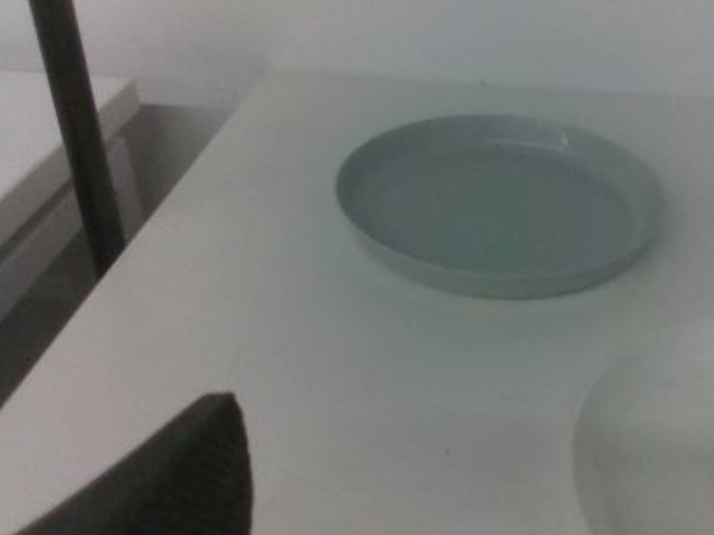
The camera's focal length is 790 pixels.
Which side would I find the dark pole at <69, 88> on relative to my fingers, left or right? -> My answer: left.
How far must I push the gripper forward so the fingertips line up with the dark pole at <69, 88>? Answer in centimeters. Round it. -> About 30 centimeters, forward only.
